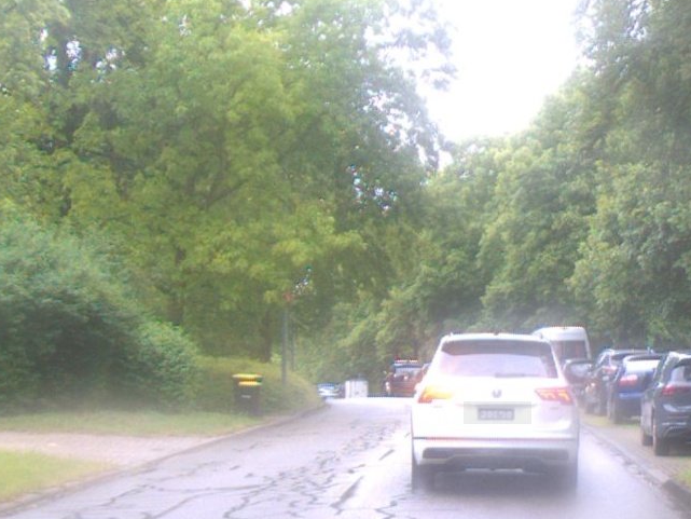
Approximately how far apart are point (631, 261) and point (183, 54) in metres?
15.9

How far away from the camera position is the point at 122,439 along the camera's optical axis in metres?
30.6

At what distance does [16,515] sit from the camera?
17955 millimetres

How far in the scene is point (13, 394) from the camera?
3376 cm

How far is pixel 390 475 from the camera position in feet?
68.2

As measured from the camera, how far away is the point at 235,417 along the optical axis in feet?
127

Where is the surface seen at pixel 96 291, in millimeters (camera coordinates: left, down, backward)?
(5124, 653, -36615)

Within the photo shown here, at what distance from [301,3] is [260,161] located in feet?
14.4

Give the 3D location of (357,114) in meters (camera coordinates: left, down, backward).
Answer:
(-0.32, -3.56, -45.35)

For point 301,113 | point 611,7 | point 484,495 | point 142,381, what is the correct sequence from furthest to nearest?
point 301,113 > point 142,381 > point 611,7 > point 484,495

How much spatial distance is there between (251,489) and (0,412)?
14.5 meters

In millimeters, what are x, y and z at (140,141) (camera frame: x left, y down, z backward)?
(5710, -3141, -49855)

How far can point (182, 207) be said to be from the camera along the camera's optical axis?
49.5m

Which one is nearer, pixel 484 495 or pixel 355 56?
pixel 484 495

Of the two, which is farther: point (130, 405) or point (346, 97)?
point (346, 97)

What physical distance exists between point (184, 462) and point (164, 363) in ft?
41.5

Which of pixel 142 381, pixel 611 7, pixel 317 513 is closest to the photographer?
pixel 317 513

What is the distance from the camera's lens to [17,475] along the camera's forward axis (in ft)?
69.0

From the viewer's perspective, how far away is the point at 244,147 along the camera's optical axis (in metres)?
43.9

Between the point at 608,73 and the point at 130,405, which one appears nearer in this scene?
the point at 608,73

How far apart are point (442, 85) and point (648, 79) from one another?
23209mm

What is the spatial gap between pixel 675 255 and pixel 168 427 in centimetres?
2182

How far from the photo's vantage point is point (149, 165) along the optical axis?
49445mm
